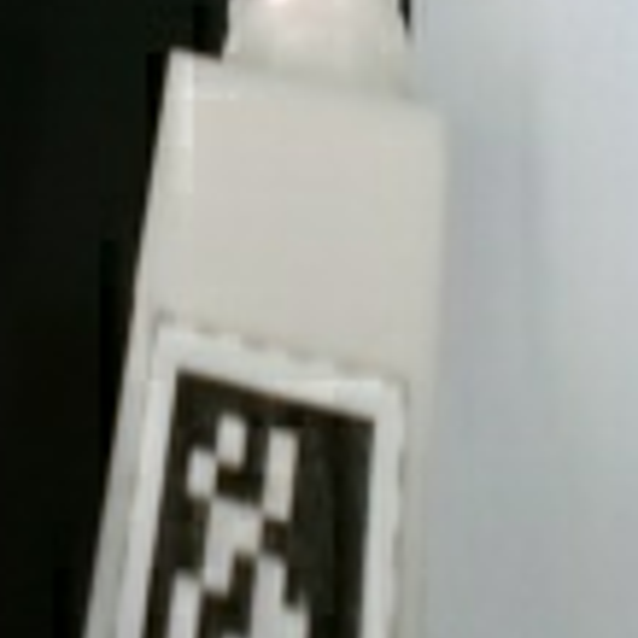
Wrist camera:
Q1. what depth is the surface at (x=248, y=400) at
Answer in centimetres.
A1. Approx. 9.1 cm.

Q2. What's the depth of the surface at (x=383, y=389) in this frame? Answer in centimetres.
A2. Approx. 9.2 cm.

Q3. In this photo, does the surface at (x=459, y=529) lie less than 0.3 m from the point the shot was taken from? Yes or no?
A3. Yes.

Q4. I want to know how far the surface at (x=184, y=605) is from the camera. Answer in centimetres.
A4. Approx. 8.4 cm.

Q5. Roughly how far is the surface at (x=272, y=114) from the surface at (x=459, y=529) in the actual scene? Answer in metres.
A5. Approx. 0.041 m.

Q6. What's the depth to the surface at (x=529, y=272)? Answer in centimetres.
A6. Approx. 13.3 cm.

